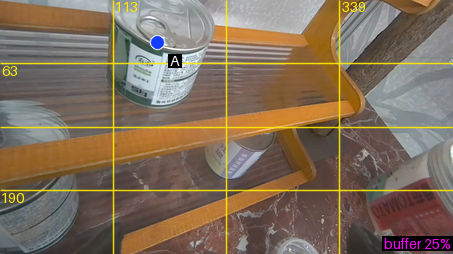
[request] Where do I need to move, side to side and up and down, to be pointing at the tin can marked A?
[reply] left 0.049 m, then up 0.055 m
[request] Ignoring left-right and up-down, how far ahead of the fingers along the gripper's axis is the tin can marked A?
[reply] 0.090 m
